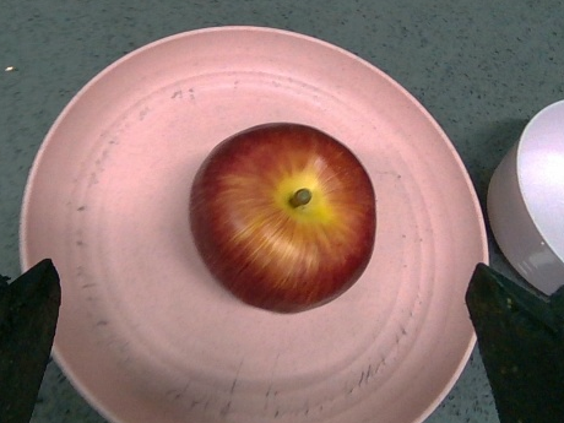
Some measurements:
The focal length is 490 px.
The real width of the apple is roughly 74 millimetres.
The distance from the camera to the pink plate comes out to 220 millimetres.
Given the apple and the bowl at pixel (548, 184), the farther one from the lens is the bowl.
